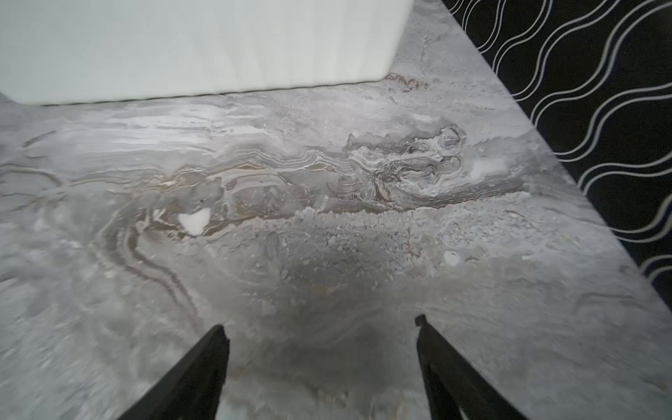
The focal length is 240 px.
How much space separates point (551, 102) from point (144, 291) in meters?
0.389

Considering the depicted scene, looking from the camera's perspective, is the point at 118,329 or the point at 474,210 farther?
the point at 474,210

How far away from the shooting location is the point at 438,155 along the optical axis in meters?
0.193

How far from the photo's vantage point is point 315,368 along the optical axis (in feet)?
0.434

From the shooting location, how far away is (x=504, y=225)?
17.0 cm

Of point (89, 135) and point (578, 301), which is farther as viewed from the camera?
point (89, 135)

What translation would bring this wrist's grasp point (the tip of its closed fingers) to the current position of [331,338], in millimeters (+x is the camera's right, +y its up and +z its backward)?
(3, -22, -43)

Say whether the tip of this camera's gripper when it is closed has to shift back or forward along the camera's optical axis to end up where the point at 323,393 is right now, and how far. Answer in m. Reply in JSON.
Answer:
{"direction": "forward", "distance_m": 0.033}

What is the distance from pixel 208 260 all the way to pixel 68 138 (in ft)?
0.521

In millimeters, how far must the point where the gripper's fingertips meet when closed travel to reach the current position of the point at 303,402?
58

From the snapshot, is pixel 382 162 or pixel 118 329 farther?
pixel 382 162

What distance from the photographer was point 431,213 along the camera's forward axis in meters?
0.171

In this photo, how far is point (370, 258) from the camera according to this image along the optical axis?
0.158 meters

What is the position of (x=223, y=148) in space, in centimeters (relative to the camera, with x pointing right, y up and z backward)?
(-8.2, 4.3, -18.9)

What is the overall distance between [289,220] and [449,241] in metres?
0.113

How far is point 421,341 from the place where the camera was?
9.7 centimetres

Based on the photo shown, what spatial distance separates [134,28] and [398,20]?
0.559 ft

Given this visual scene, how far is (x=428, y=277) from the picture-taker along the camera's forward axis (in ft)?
0.504

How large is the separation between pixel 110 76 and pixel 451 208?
0.265m

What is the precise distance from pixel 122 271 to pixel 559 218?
0.999 ft

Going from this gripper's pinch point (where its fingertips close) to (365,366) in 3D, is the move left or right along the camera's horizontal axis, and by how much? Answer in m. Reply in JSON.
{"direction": "right", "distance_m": 0.022}

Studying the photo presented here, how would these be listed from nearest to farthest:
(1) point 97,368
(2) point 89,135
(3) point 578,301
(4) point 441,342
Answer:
(4) point 441,342 → (1) point 97,368 → (3) point 578,301 → (2) point 89,135

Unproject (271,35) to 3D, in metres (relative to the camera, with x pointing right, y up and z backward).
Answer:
(-0.036, 0.107, -0.158)

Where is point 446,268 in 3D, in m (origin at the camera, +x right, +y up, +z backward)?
(0.080, -0.039, -0.156)

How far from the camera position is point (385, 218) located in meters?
0.169

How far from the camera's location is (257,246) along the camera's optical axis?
15.8 cm

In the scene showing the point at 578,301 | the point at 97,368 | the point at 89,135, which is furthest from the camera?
the point at 89,135
